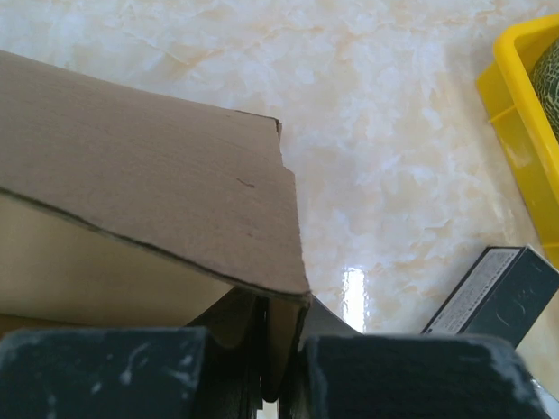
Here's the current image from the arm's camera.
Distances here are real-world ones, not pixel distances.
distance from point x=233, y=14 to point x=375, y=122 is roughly 17.5cm
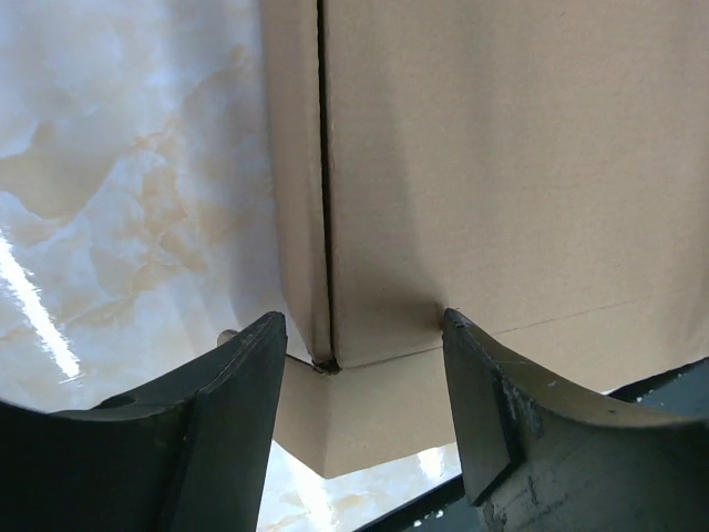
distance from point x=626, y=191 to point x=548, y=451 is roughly 14.7cm
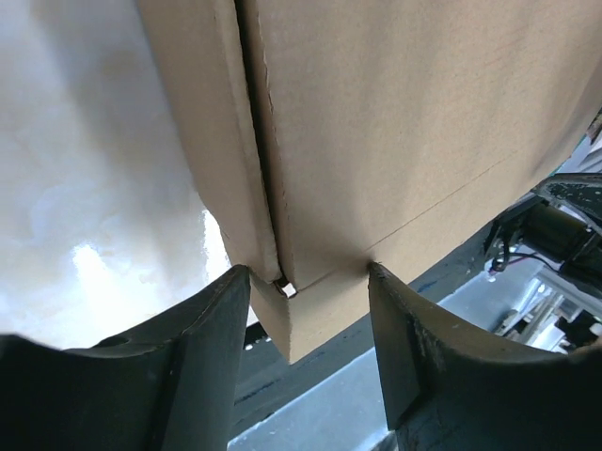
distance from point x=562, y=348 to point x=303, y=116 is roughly 156.6cm
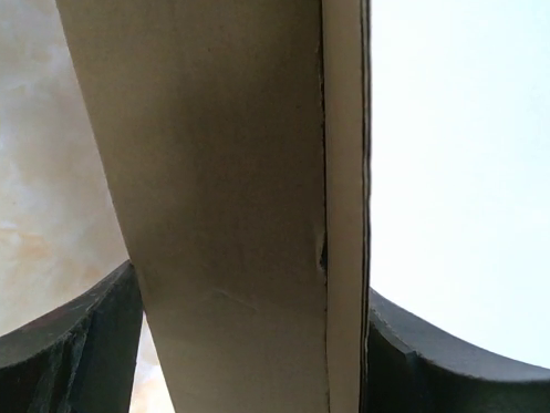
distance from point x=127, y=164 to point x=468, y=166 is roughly 57.7cm
